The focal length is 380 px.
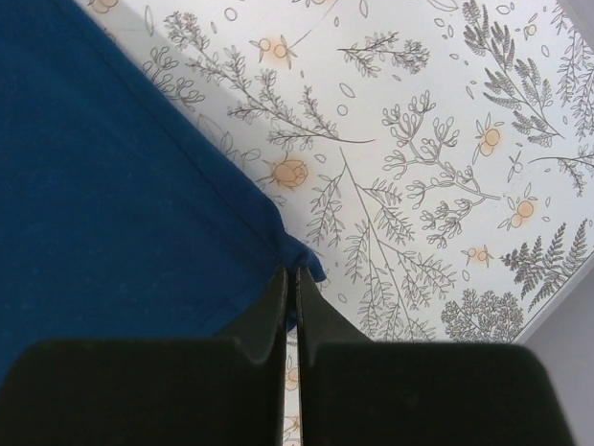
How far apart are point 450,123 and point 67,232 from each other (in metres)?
0.234

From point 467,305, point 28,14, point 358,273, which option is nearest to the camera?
point 28,14

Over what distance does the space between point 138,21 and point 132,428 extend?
0.701ft

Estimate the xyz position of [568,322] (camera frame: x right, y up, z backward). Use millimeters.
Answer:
(213, -78, -292)

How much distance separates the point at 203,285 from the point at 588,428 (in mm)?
271

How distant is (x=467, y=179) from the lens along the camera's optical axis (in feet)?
0.807

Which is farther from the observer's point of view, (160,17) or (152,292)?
(152,292)

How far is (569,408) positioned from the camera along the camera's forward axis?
0.264 meters

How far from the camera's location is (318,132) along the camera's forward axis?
222mm

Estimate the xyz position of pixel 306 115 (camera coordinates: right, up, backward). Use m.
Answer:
(0.005, 0.062, -0.218)

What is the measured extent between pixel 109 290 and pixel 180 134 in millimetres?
97

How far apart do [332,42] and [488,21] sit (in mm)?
98

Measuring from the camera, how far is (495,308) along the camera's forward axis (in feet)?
0.893

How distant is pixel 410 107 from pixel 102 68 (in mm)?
173

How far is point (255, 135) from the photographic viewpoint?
215 millimetres

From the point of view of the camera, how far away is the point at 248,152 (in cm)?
21.7

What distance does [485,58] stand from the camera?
0.231 metres

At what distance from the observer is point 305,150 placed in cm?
22.2

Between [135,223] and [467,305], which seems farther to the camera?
[467,305]

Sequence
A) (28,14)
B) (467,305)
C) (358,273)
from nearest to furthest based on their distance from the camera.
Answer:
(28,14), (358,273), (467,305)

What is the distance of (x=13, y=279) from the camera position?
204 millimetres

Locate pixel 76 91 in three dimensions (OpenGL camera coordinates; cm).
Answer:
(-11.3, 6.7, -19.0)
